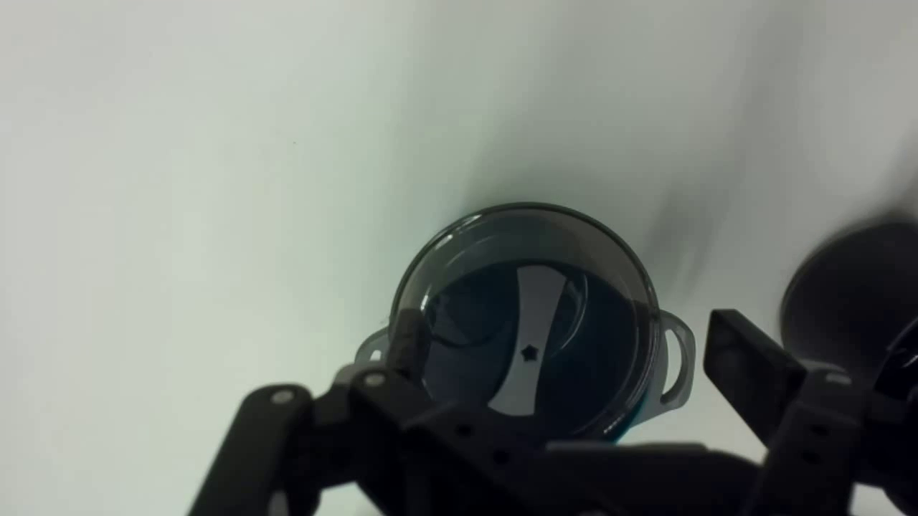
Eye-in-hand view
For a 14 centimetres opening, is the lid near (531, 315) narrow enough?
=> yep
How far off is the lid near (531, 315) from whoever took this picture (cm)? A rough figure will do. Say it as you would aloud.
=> twenty centimetres
